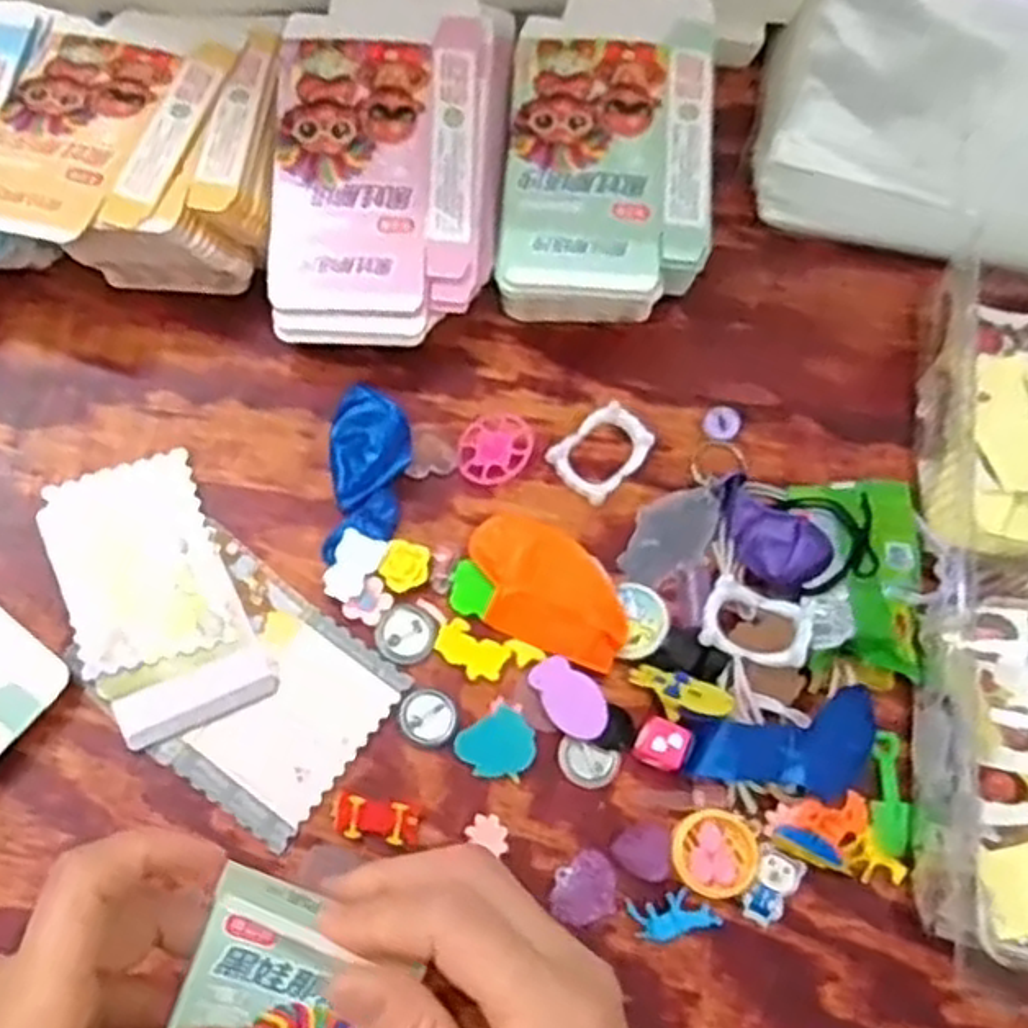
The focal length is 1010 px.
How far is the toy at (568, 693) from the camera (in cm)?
40.6
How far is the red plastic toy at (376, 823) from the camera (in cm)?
39.3
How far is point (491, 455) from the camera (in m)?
0.43
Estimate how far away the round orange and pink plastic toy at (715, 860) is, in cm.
39.2
